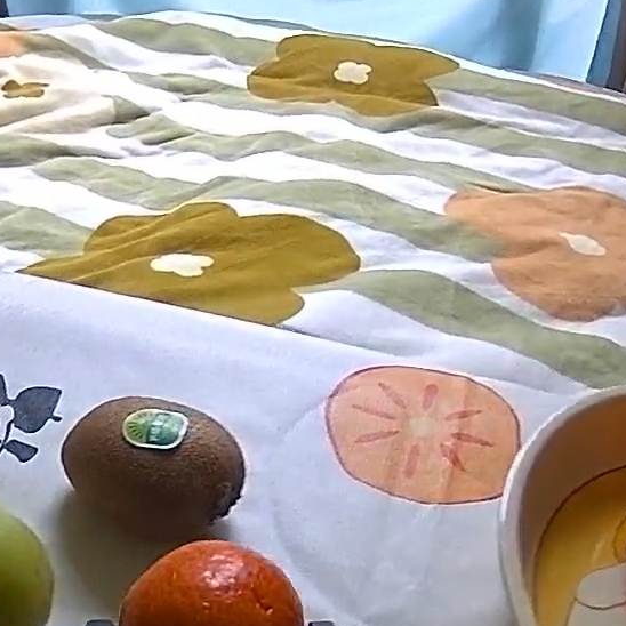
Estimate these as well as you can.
- If the robot kept only the right half of the image, would the kiwi still be visible?
- no
- To centre the bowl @ <524, 583> in a zoomed-in view, which direction should the view window pan, right or left?
- right
